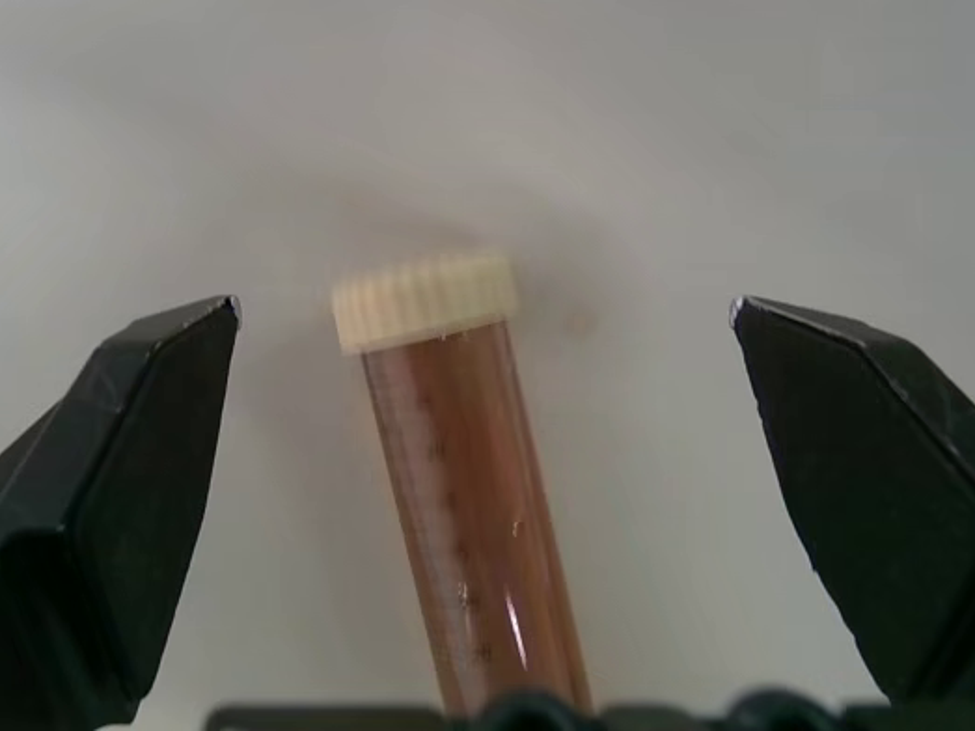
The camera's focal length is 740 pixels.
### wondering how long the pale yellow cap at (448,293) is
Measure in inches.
1.2in.

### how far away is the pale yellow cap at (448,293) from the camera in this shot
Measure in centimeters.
12.2cm.

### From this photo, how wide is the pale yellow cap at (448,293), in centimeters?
1.3cm.

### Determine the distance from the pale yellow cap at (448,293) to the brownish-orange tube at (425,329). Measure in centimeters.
0.7cm.

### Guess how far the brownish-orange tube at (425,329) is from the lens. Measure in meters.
0.122m.

